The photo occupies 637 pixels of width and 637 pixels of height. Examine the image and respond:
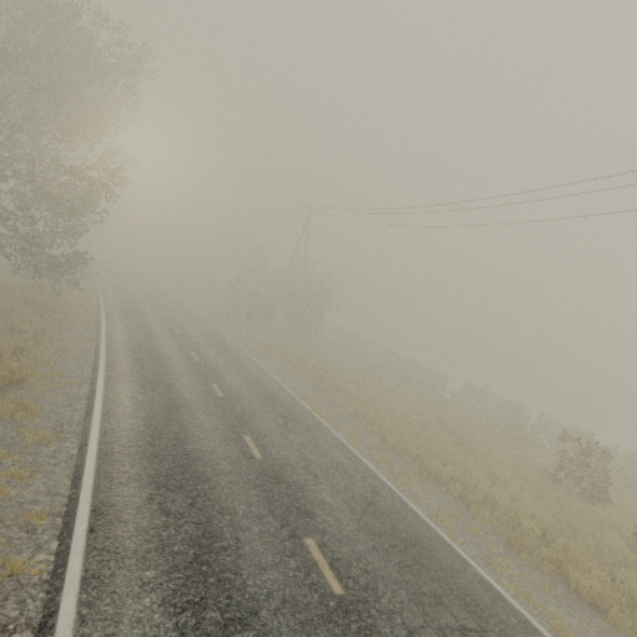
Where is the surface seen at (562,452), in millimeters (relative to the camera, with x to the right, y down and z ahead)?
(9320, 5145, 17138)

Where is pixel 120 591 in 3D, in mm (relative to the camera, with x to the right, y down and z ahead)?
(-2508, 3544, 6540)

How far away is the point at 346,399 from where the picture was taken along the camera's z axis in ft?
71.2

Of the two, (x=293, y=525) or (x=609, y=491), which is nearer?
(x=293, y=525)

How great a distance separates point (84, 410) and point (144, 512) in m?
5.36

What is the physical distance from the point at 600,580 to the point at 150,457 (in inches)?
416

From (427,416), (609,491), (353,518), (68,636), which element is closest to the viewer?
(68,636)

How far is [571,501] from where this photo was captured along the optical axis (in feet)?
50.5

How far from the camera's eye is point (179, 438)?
12038 mm

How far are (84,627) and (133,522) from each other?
7.50ft

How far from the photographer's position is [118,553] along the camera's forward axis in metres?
7.30

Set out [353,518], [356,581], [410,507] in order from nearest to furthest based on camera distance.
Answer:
[356,581]
[353,518]
[410,507]

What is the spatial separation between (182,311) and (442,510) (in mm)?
28354

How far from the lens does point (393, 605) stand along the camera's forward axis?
7432 mm

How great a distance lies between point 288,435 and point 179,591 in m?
7.76

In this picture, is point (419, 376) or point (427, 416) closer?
point (427, 416)

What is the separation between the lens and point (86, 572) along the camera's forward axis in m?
6.80

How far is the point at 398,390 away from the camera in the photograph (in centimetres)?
2808

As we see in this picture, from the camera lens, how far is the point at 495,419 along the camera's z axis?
29075 millimetres

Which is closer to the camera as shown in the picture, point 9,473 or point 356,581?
point 356,581

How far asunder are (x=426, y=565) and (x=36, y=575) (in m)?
6.30

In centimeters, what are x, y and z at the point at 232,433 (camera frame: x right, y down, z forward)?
(-223, 313, 1322)

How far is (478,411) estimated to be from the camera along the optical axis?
27.8 metres
